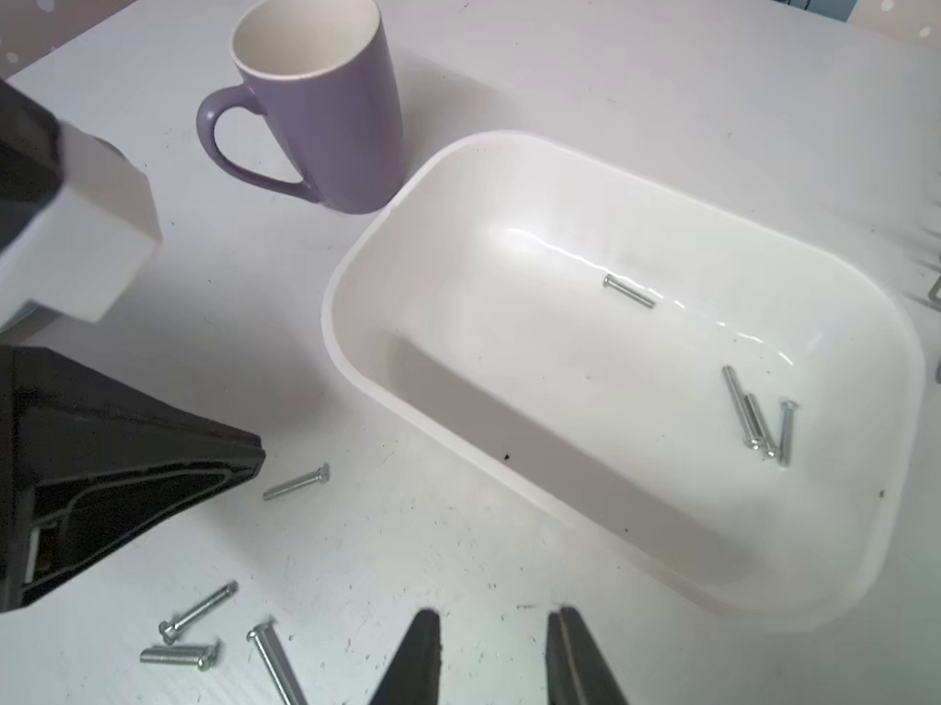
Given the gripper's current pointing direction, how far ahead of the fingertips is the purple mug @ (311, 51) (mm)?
269mm

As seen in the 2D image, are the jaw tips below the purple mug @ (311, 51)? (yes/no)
yes

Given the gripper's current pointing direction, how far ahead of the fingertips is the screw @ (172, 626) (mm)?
83mm

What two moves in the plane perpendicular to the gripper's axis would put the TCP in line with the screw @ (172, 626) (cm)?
left by 14.8cm, down by 11.5cm

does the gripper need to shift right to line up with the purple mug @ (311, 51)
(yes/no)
no

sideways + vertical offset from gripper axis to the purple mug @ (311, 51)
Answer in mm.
left by 110mm, up by 111mm

